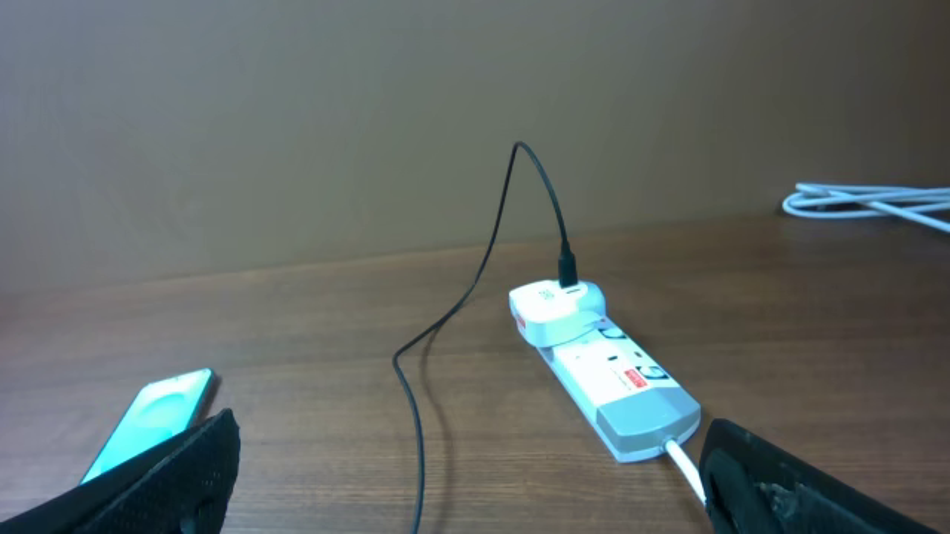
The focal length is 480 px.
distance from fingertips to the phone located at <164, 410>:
42 centimetres
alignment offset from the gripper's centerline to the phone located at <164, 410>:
26 centimetres left; 21 centimetres down
